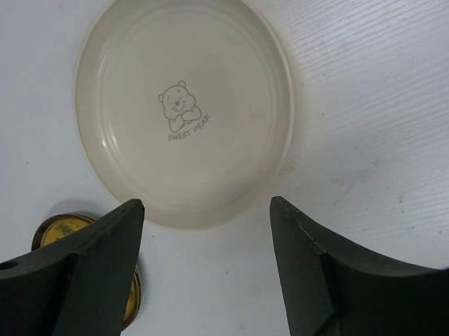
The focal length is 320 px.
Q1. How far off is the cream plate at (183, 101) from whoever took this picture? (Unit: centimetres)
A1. 27.7 centimetres

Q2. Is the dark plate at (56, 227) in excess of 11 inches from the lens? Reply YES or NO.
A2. YES

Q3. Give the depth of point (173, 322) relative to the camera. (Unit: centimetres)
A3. 35.2 centimetres

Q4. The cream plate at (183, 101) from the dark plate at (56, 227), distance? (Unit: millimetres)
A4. 217 millimetres

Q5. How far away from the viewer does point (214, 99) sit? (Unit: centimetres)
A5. 26.7 centimetres

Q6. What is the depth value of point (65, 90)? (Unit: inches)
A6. 13.0 inches

